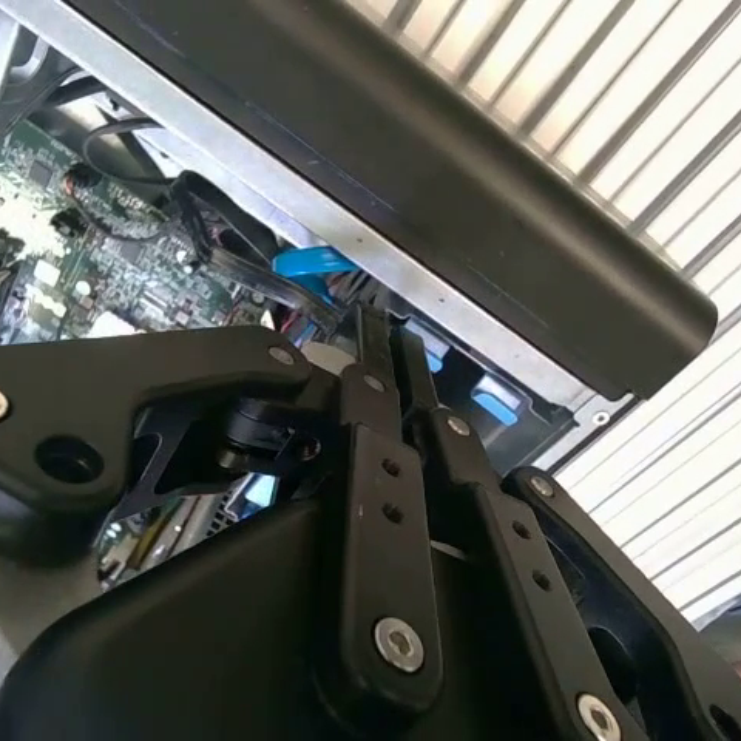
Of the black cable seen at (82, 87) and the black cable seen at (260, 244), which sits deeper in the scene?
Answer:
black cable seen at (260, 244)
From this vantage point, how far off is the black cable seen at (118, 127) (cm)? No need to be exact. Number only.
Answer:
23
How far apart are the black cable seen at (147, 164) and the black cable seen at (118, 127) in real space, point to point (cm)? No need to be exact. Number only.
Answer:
9
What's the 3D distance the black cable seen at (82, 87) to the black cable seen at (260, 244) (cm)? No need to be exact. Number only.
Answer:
12
